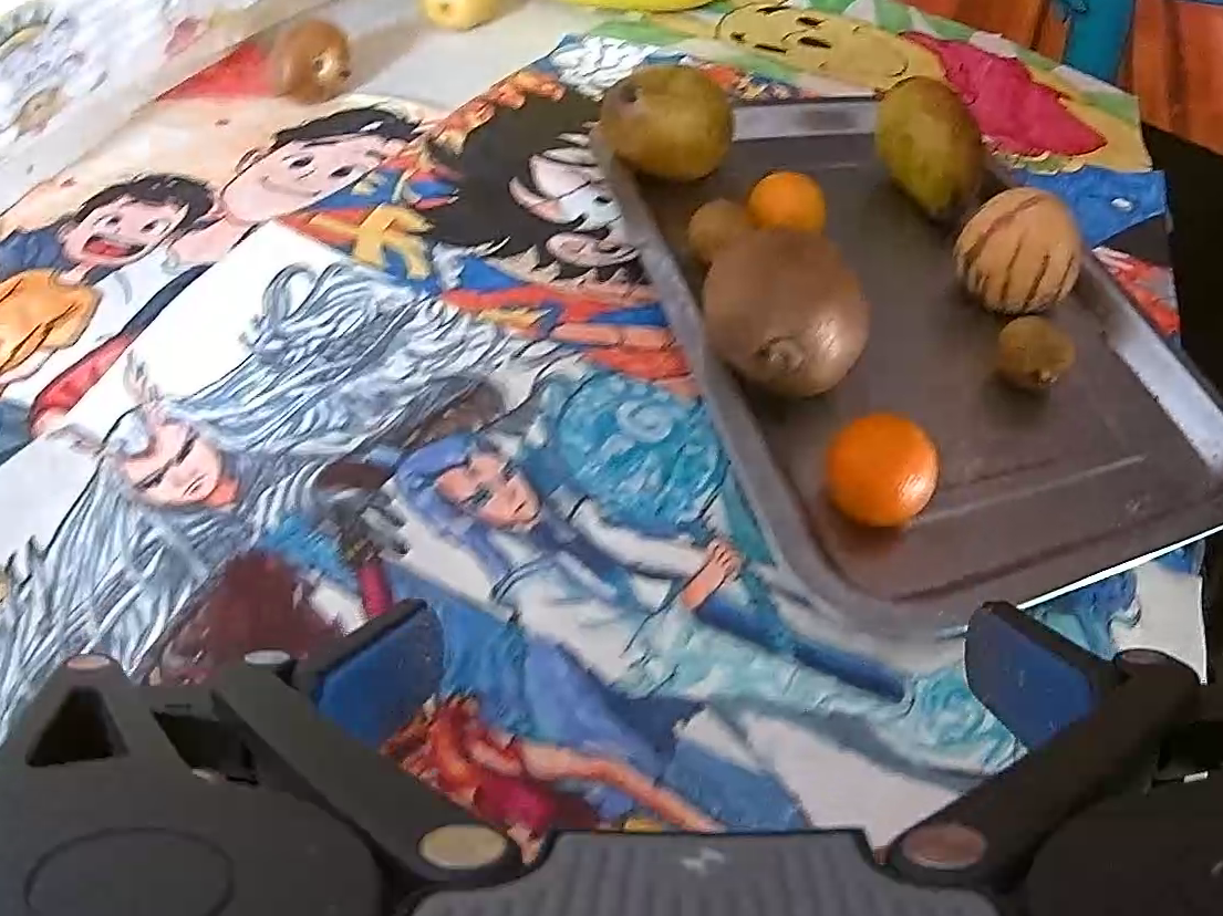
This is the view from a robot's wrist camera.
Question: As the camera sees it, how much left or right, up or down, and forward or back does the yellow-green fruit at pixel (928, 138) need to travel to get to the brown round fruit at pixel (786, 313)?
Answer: 3 inches to the left, 4 inches down, 4 inches back

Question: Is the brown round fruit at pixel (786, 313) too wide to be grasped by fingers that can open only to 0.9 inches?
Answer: yes

